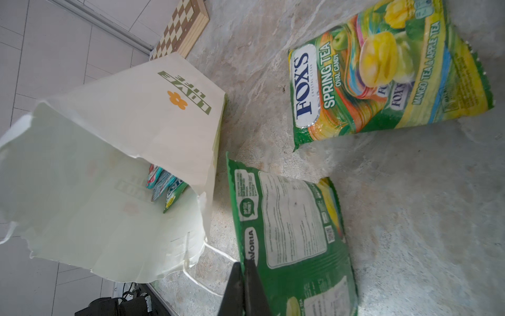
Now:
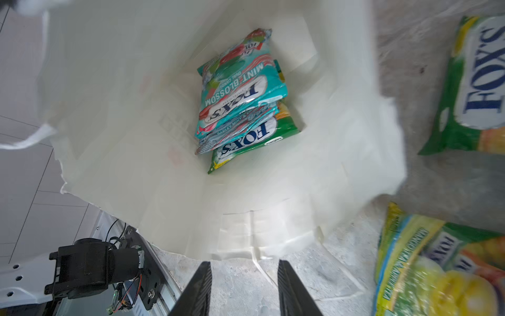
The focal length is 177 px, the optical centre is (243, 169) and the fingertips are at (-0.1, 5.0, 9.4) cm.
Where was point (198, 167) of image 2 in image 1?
[153, 210]
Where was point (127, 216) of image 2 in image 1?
[84, 263]
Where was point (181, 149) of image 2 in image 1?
[136, 201]
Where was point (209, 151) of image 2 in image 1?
[160, 195]
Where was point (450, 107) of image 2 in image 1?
[293, 116]
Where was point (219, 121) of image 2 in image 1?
[157, 172]
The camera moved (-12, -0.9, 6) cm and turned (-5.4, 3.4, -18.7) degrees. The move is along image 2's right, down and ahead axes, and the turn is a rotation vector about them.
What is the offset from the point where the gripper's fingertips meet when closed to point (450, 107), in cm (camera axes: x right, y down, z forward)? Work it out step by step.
In image 1: (293, 116)
Lens distortion: small
Without the rotation = (293, 116) rotated by (5.4, -3.4, 18.7) degrees = (300, 116)
Parallax in x = 300 − 450 = -150 px
Pixels from centre = 300 − 243 = 57 px
Depth = (focal length × move right − pixels from centre × move ahead) / parallax = (177 × (-12) − 57 × 6) / (-150) = (-2124 − 342) / (-150) = -2466 / (-150) = 16.4 cm
Right of the camera ≈ 19.1 cm
Down from the camera ≈ -5.4 cm
Offset = (right, down, depth) − fingertips = (19.1, -5.4, 16.4) − (-0.1, 5.0, 9.4) = (19.2, -10.4, 7.0) cm
If I closed now, would that point be between the fingertips? no
